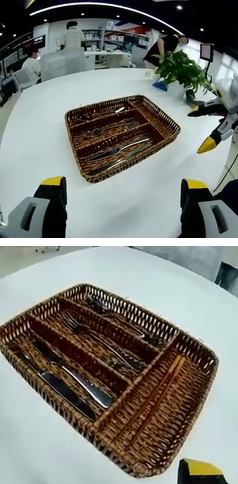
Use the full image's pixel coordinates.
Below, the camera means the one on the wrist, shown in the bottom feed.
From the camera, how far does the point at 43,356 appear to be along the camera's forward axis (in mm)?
294

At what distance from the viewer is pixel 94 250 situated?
78.3cm

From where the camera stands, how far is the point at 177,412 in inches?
10.42

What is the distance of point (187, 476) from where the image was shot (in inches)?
3.23

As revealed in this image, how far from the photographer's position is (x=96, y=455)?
0.692 feet

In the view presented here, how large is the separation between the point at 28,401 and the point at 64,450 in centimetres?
9.7

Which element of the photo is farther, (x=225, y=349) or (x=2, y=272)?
(x=2, y=272)

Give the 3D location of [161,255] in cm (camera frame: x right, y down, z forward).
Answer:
(51.6, -118.7, 163.0)

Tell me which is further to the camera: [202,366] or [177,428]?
[202,366]

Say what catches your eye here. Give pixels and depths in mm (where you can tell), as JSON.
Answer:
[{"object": "spoons", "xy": [121, 321]}, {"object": "forks", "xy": [96, 335], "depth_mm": 343}, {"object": "knives", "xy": [91, 391], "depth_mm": 265}]

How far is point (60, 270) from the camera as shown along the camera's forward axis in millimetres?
563

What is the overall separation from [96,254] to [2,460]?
2.833ft

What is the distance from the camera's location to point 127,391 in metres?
0.225

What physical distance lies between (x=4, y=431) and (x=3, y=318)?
294mm

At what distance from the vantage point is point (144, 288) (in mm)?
525

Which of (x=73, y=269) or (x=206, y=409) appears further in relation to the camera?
(x=73, y=269)

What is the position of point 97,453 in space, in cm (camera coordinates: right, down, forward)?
(-2.5, 11.7, 21.3)

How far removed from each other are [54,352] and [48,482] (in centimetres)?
21.8
